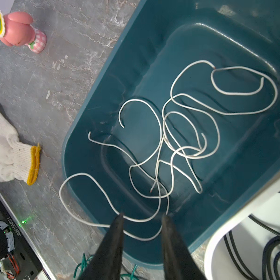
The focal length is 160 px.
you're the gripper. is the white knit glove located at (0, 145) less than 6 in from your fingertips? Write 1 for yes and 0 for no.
0
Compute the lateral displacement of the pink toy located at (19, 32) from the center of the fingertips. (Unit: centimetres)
left: 17.5 cm
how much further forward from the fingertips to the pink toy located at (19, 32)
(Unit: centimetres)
20.7 cm
